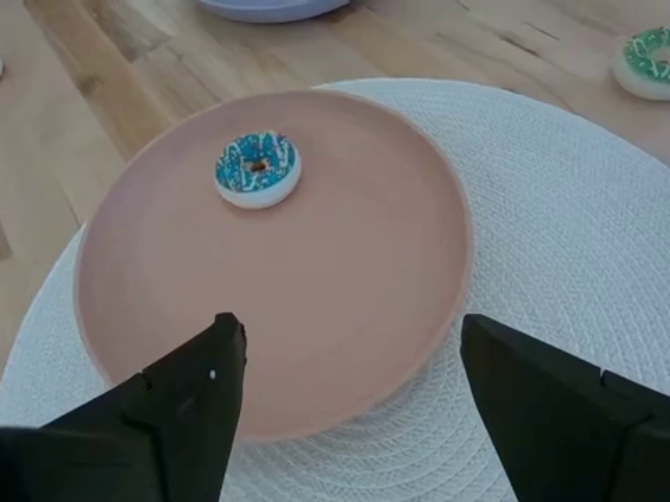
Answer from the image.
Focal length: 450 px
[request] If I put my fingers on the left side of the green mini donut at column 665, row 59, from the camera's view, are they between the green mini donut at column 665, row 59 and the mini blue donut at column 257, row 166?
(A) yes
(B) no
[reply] A
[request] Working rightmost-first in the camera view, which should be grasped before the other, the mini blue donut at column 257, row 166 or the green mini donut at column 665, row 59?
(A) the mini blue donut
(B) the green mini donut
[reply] B
